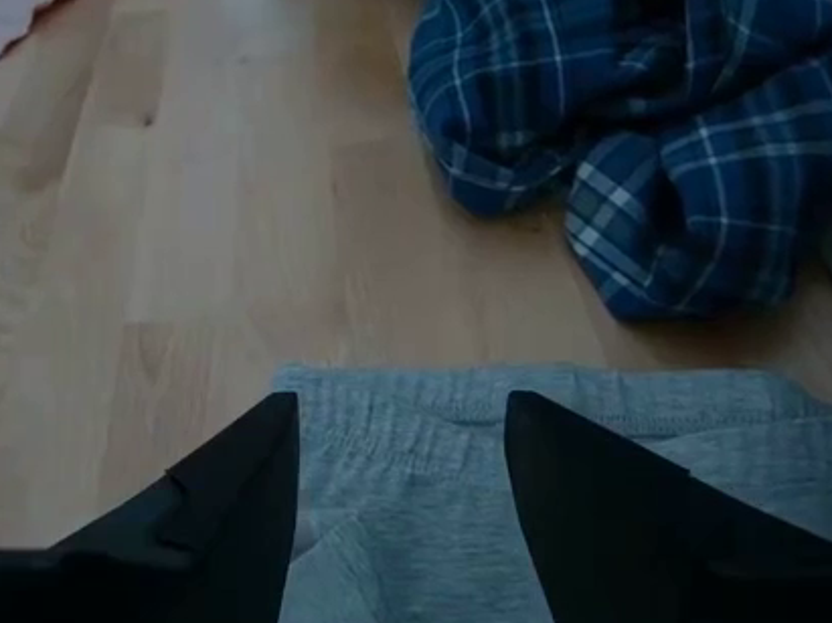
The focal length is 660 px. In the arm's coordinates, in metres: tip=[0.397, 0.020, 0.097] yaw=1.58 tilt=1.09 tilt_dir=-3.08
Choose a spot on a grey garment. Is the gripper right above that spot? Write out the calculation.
Grey garment: at (411, 593)
Going straight down, the gripper lands at: (408, 602)
Offset right in the picture ≈ 0.002 m
Offset up in the picture ≈ 0.002 m
Picture right, in the arm's axes = (cos(yaw), sin(yaw)) = (cos(1.58), sin(1.58)) = (-0.009, 1.000)
Picture up, in the arm's axes = (-sin(yaw), cos(yaw)) = (-1.000, -0.009)
Move = offset right × picture right + offset up × picture up = 0.002 × (-0.009, 1.000) + 0.002 × (-1.000, -0.009) = (-0.002, 0.002) m
New position = tip + move = (0.397, 0.020) + (-0.002, 0.002) = (0.395, 0.022) m
Distance to move = √((-0.002)² + 0.002²) = 0.003 m
Lined up (within 0.02 m)? 0.003 < 0.02, so yes
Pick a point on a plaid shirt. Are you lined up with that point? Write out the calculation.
Plaid shirt: at (624, 59)
Going straight down, the gripper lands at: (408, 602)
Offset right in the picture ≈ 0.089 m
Offset up in the picture ≈ 0.161 m
Picture right, in the arm's axes = (cos(yaw), sin(yaw)) = (cos(1.58), sin(1.58)) = (-0.009, 1.000)
Picture up, in the arm's axes = (-sin(yaw), cos(yaw)) = (-1.000, -0.009)
Move = offset right × picture right + offset up × picture up = 0.089 × (-0.009, 1.000) + 0.161 × (-1.000, -0.009) = (-0.162, 0.088) m
New position = tip + move = (0.397, 0.020) + (-0.162, 0.088) = (0.235, 0.108) m
Distance to move = √((-0.162)² + 0.088²) = 0.184 m
Lined up (within 0.02 m)? 0.184 ≥ 0.02, so no
